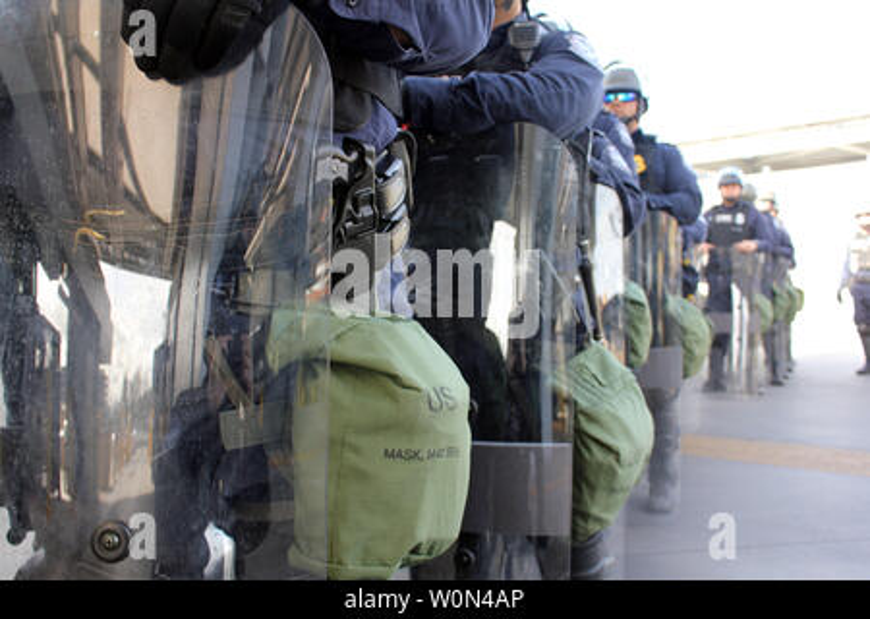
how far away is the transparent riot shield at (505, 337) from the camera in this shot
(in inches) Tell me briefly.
From the viewpoint of this photo, the transparent riot shield at (505, 337) is 101.8 inches away.
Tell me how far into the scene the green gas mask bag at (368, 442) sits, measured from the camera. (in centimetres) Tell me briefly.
The green gas mask bag at (368, 442) is at a depth of 197.5 centimetres.
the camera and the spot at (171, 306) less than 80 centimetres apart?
No
